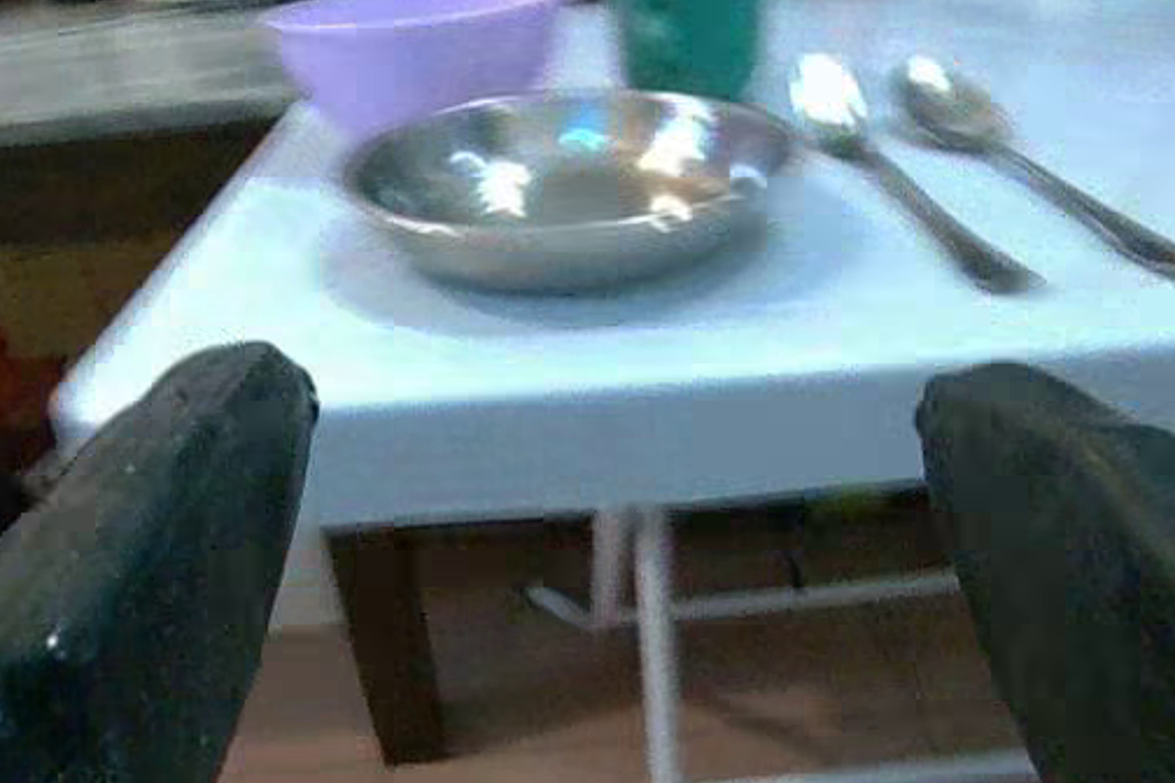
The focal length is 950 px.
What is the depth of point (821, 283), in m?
0.29
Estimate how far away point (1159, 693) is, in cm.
6.5
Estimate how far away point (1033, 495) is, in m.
0.08
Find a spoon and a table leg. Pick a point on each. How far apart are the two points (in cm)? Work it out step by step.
Spoon: at (831, 108), depth: about 41.2 cm
Table leg: at (374, 562), depth: about 87.6 cm
Offset in the image plane: about 41.3 cm
Depth offset = 87.6 - 41.2 = 46.4 cm
Straight-line distance = sqrt(offset in the image plane^2 + depth offset^2) = sqrt(41.3^2 + 46.4^2) = 62.1 cm
